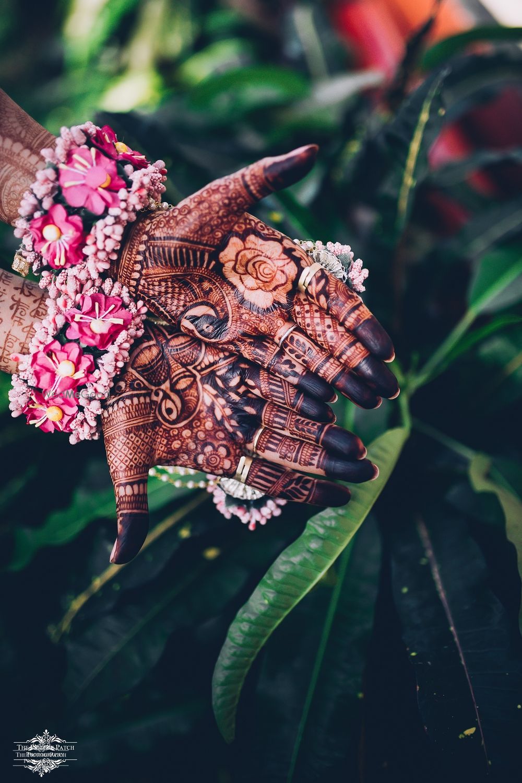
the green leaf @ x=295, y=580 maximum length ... 220 millimeters
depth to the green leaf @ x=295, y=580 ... 388 millimeters
